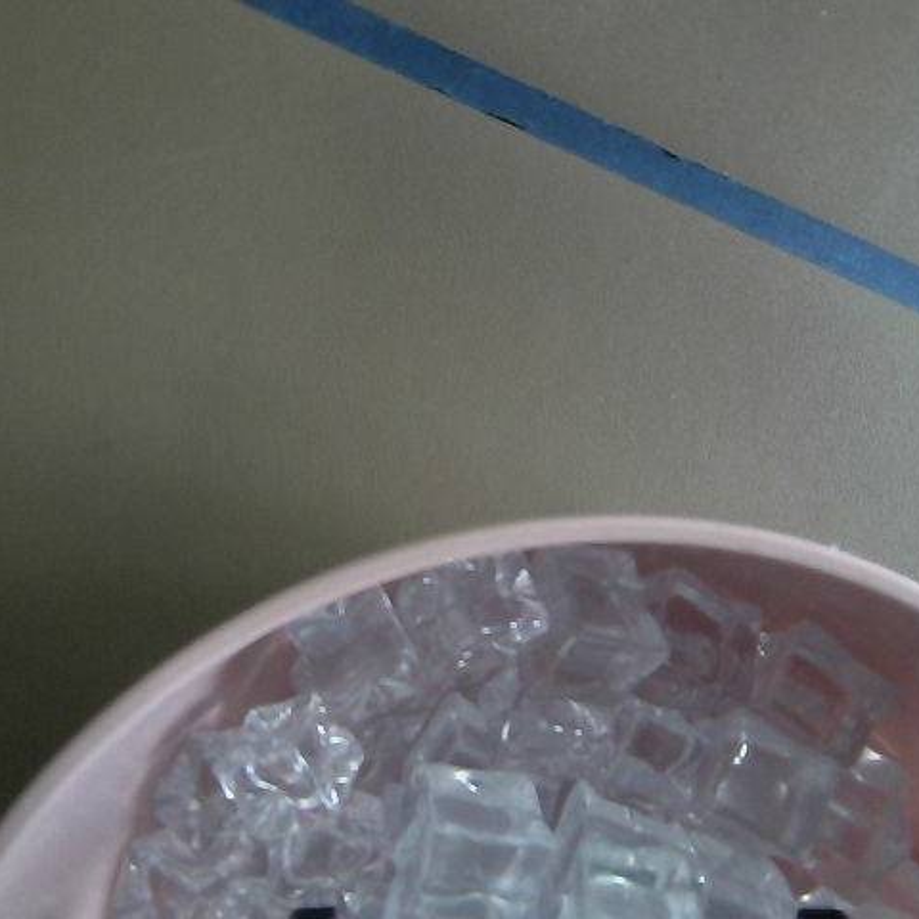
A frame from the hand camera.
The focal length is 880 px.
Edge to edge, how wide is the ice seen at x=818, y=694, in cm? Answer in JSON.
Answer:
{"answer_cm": 2.7}
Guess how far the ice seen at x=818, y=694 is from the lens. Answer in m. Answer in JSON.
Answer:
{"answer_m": 0.173}
